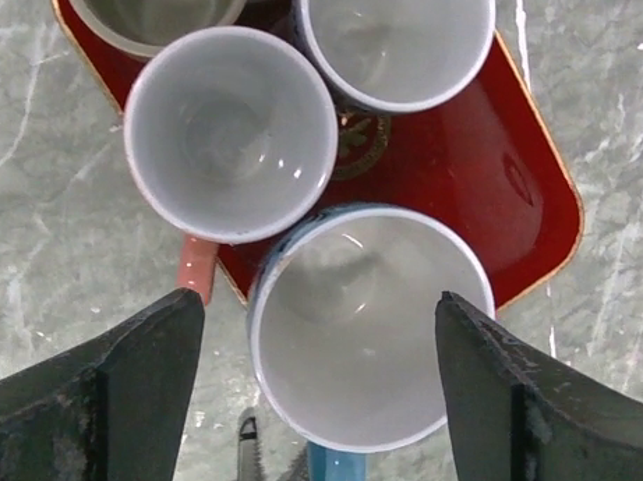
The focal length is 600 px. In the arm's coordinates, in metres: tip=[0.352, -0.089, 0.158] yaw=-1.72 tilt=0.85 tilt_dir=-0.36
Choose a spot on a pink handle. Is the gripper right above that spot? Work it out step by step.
Pink handle: at (200, 250)
Where the gripper would land: (262, 247)
Offset right in the picture ~ -0.028 m
Offset up in the picture ~ 0.006 m
Picture right, in the arm's axes = (cos(yaw), sin(yaw)) = (cos(-1.72), sin(-1.72)) = (-0.149, -0.989)
Picture up, in the arm's axes = (-sin(yaw), cos(yaw)) = (0.989, -0.149)
Move = offset right * picture right + offset up * picture up = -0.028 * (-0.149, -0.989) + 0.006 * (0.989, -0.149) = (0.010, 0.027) m
New position = tip + move = (0.352, -0.089) + (0.010, 0.027) = (0.362, -0.062) m
Distance to move = sqrt(0.010**2 + 0.027**2) = 0.029 m
Lined up (within 0.02 m)? 0.029 >= 0.02, so no
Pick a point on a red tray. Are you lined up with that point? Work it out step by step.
Red tray: at (458, 162)
Where the gripper would land: (262, 247)
Offset right in the picture ~ 0.100 m
Offset up in the picture ~ 0.041 m
Picture right, in the arm's axes = (cos(yaw), sin(yaw)) = (cos(-1.72), sin(-1.72)) = (-0.149, -0.989)
Picture up, in the arm's axes = (-sin(yaw), cos(yaw)) = (0.989, -0.149)
Move = offset right * picture right + offset up * picture up = 0.100 * (-0.149, -0.989) + 0.041 * (0.989, -0.149) = (0.026, -0.105) m
New position = tip + move = (0.352, -0.089) + (0.026, -0.105) = (0.378, -0.194) m
Distance to move = sqrt(0.026**2 + (-0.105)**2) = 0.108 m
Lined up (within 0.02 m)? 0.108 >= 0.02, so no
